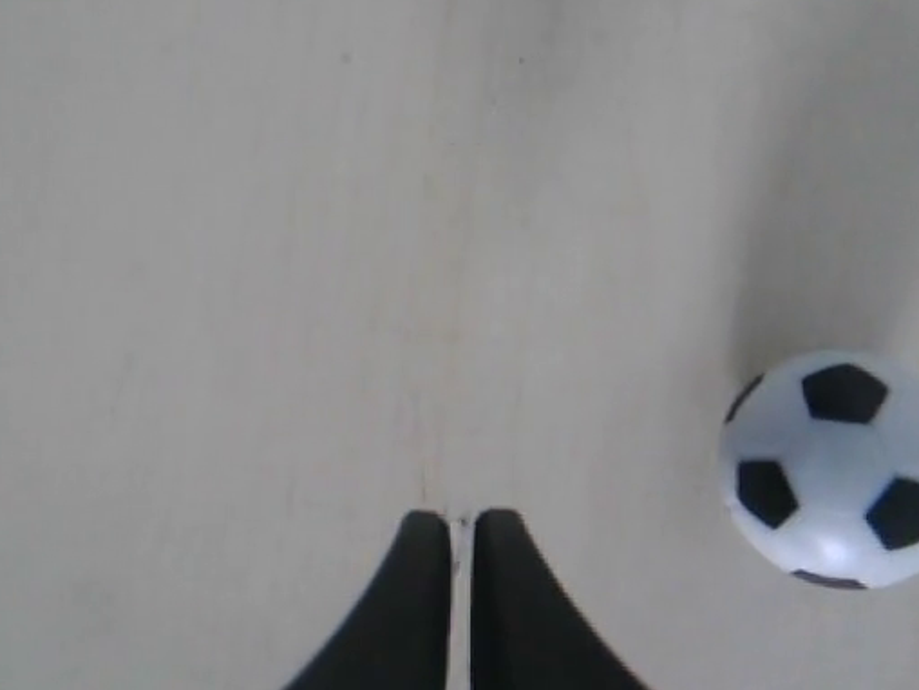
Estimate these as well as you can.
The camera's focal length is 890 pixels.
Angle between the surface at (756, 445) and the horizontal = 69°
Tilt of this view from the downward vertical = 9°
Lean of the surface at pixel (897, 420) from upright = 53°
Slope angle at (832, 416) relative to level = 51°
